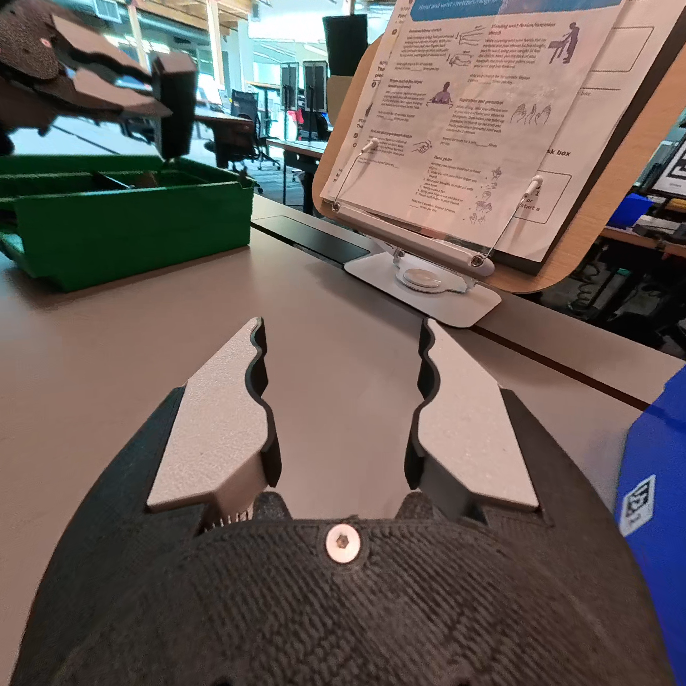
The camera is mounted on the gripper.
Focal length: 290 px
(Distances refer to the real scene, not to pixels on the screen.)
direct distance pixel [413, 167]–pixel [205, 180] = 37 cm
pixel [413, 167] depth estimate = 34 cm
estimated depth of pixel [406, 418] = 25 cm
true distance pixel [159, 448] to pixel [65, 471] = 18 cm
